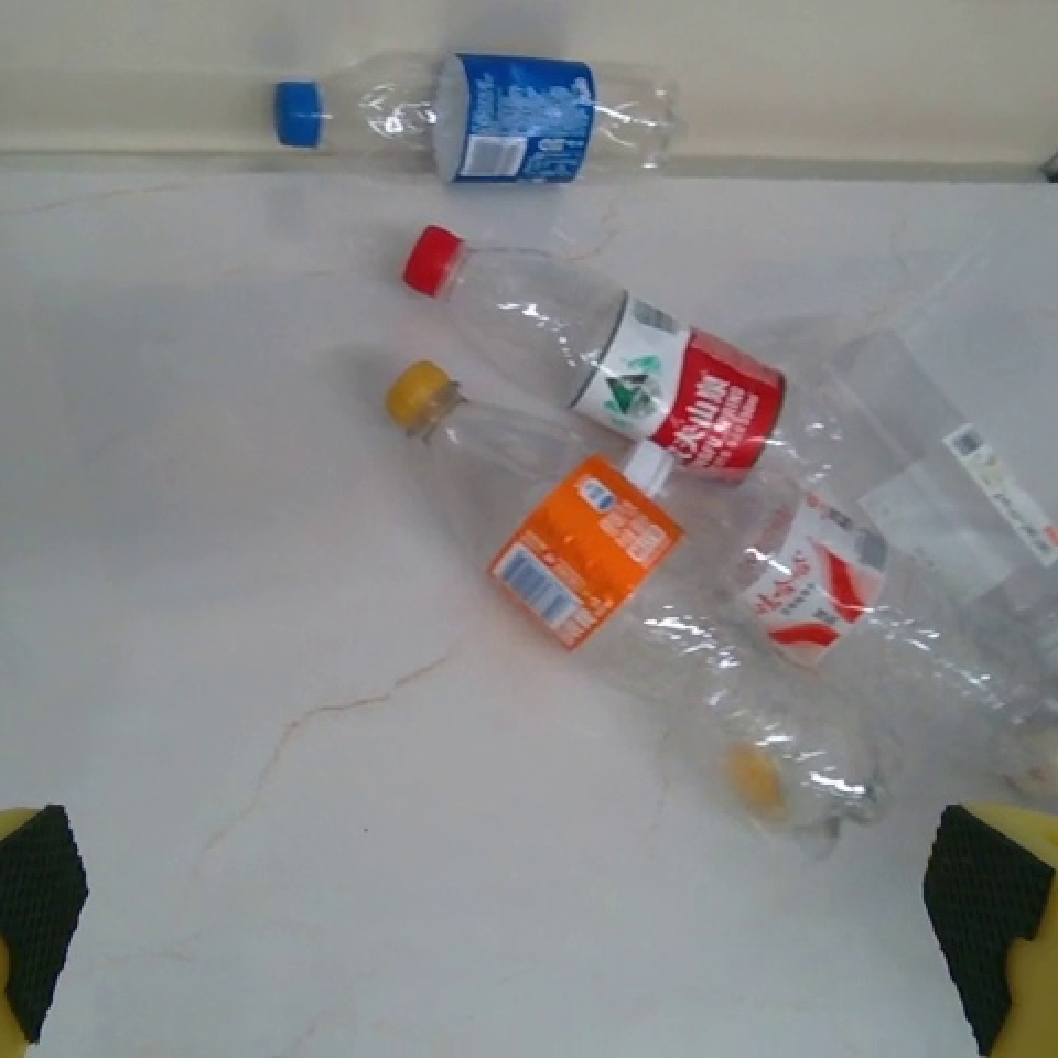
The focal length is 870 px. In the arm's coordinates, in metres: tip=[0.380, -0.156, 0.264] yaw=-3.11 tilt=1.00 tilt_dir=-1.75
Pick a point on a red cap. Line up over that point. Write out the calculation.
Red cap: pixel (435, 252)
Going straight down, the gripper lands at: (289, 968)
Gap right in the picture ≈ 0.033 m
Gap up in the picture ≈ 0.301 m
Picture right, in the arm's axes = (cos(yaw), sin(yaw)) = (cos(-3.11), sin(-3.11)) = (-1.000, -0.032)
Picture up, in the arm's axes = (-sin(yaw), cos(yaw)) = (0.032, -1.000)
Move = gap right × picture right + gap up × picture up = 0.033 × (-1.000, -0.032) + 0.301 × (0.032, -1.000) = (-0.023, -0.302) m
New position = tip + move = (0.380, -0.156) + (-0.023, -0.302) = (0.357, -0.458) m
Distance to move = √((-0.023)² + (-0.302)²) = 0.303 m
Lined up before the move (within 0.02 m)? 0.303 ≥ 0.02, so no
